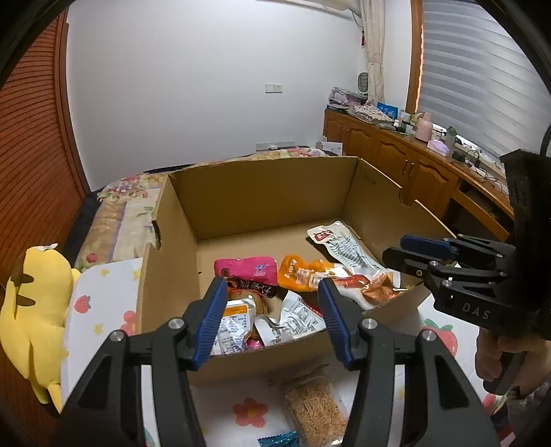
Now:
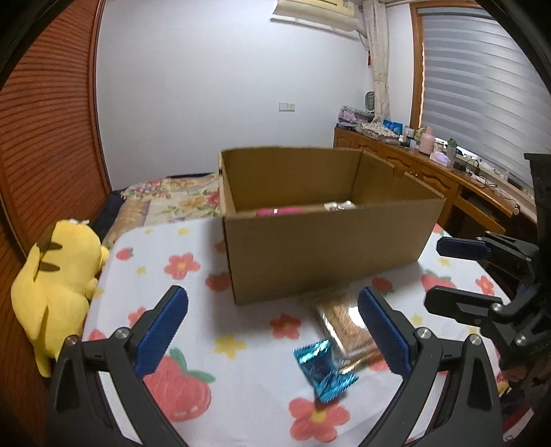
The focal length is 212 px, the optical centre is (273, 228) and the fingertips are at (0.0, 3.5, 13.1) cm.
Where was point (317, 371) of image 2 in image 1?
out of view
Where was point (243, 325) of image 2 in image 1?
[202, 411]
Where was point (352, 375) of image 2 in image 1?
out of view
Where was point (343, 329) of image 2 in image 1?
[314, 425]
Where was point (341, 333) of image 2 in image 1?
[311, 430]
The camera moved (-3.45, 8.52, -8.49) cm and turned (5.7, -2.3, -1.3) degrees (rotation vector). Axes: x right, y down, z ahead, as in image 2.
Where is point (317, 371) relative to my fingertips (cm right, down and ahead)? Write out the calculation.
In image 1: out of view, so can't triangulate
Estimated depth ≈ 16.0 cm
Right of the camera ≈ 4.1 cm
Down from the camera ≈ 13.2 cm
From the fingertips = (right, down, depth) - fingertips = (4.1, 13.2, 16.0) - (0.0, 3.5, 13.1) = (4.1, 9.7, 2.9) cm
If I closed now, would that point be between the fingertips? no
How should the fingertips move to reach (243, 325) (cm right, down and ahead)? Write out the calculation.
In image 1: (202, 411)
Lens distortion: too large to triangulate
Estimated depth ≈ 21.1 cm
Right of the camera ≈ -3.3 cm
Down from the camera ≈ 10.5 cm
From the fingertips = (right, down, depth) - fingertips = (-3.3, 10.5, 21.1) - (0.0, 3.5, 13.1) = (-3.3, 7.0, 8.0) cm
If I closed now, would that point be between the fingertips? no
